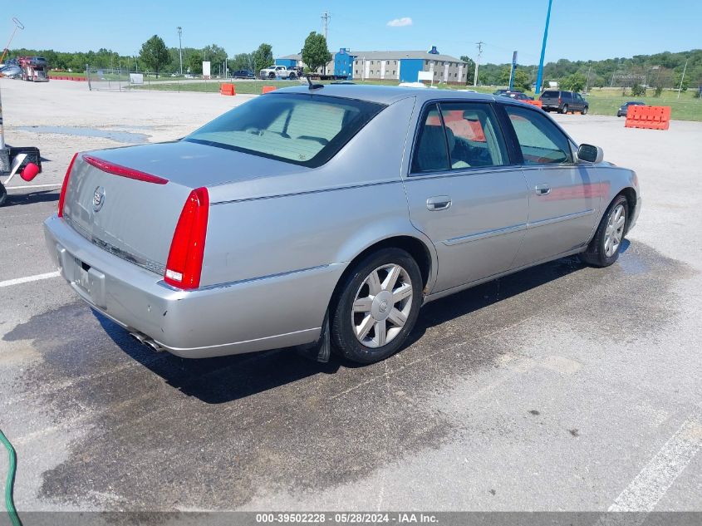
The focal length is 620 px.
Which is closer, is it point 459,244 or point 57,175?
point 459,244

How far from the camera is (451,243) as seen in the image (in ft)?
13.2

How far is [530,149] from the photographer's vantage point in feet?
16.0

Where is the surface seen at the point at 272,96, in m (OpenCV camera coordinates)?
(-0.57, -1.21, 4.47)

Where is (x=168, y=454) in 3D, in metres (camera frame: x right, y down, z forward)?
(-0.84, 0.88, 2.84)

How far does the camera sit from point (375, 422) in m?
3.20

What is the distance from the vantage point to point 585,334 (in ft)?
14.8

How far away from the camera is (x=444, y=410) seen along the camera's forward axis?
337 cm

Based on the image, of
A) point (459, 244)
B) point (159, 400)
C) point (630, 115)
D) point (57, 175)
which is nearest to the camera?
point (159, 400)

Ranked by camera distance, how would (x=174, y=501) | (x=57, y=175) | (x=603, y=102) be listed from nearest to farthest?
(x=174, y=501)
(x=57, y=175)
(x=603, y=102)

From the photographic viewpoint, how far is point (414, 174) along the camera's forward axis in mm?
3771

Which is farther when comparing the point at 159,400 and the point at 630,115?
the point at 630,115

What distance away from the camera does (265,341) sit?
10.5ft

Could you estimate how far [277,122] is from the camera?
158 inches

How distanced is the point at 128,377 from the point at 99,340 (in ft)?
2.00

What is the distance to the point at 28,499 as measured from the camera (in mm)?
2512

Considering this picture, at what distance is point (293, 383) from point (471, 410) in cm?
102

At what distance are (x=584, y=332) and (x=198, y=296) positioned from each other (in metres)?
3.00

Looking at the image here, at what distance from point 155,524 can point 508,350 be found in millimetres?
2588

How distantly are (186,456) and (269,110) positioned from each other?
2377 millimetres

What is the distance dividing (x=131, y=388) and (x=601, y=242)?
447cm

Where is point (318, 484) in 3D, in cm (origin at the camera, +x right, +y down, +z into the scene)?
(-14, 97, 269)

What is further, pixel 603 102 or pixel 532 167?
pixel 603 102
